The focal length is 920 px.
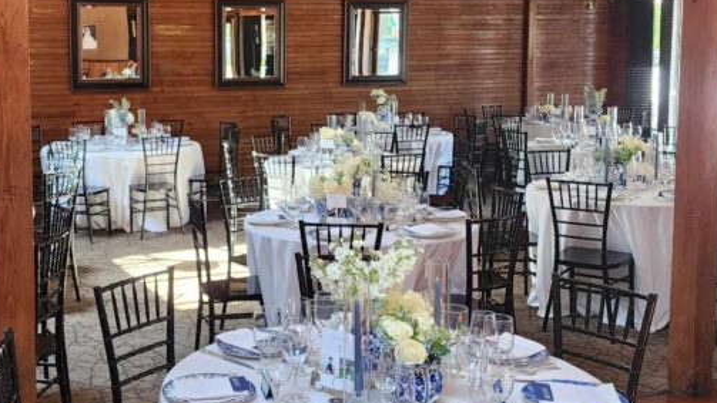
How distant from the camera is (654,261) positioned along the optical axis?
6.45m

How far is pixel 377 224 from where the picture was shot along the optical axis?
16.5ft

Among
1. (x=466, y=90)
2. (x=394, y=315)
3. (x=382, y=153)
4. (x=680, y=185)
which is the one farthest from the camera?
(x=466, y=90)

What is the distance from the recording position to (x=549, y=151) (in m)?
8.75

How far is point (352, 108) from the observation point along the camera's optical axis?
1270cm

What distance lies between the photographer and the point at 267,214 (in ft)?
19.2

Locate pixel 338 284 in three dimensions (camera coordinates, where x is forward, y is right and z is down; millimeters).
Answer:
(2889, -67, 257)

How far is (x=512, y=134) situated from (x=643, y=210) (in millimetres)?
4290

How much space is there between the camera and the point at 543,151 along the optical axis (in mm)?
8853

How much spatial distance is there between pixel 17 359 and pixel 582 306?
171 inches

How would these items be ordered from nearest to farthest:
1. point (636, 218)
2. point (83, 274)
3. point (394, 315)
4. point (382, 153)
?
point (394, 315), point (636, 218), point (83, 274), point (382, 153)

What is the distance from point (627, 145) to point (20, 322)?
4792mm

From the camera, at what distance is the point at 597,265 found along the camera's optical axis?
241 inches

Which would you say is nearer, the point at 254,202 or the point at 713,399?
the point at 713,399

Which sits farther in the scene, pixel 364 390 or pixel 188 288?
pixel 188 288

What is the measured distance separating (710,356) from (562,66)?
932cm

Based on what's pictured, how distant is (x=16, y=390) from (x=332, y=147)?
19.2 ft

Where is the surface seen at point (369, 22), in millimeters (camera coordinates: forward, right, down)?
(12632, 146, -2486)

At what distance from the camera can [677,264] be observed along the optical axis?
5.38 m

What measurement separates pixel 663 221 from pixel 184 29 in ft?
22.6

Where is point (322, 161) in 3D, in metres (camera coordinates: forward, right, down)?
(8.54, -0.34, -0.38)

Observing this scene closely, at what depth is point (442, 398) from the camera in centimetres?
303

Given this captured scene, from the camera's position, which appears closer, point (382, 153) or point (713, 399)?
point (713, 399)
